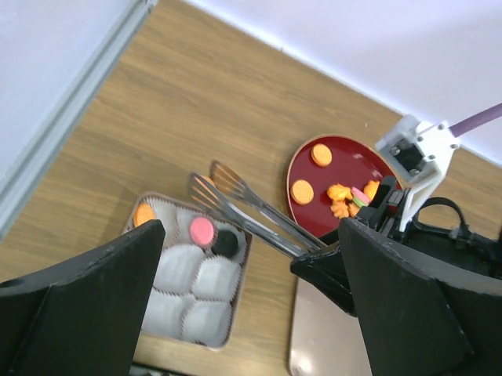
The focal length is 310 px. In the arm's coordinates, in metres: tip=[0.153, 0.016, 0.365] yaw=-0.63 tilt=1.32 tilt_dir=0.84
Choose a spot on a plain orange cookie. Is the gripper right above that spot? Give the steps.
Plain orange cookie: at (302, 191)
Going straight down, the gripper lands at: (173, 293)
Offset right in the picture ≈ 0.225 m
Offset up in the picture ≈ 0.195 m
Picture right, in the arm's axes = (cos(yaw), sin(yaw)) = (cos(-0.63), sin(-0.63)) = (0.808, -0.589)
Picture up, in the arm's axes = (-sin(yaw), cos(yaw)) = (0.589, 0.808)
Move = offset right × picture right + offset up × picture up = 0.225 × (0.808, -0.589) + 0.195 × (0.589, 0.808) = (0.297, 0.025) m
Target = tip + move = (0.153, 0.016) + (0.297, 0.025) = (0.450, 0.041) m
Length of the move = √(0.297² + 0.025²) = 0.298 m
Lined up (within 0.02 m)? 0.298 ≥ 0.02, so no
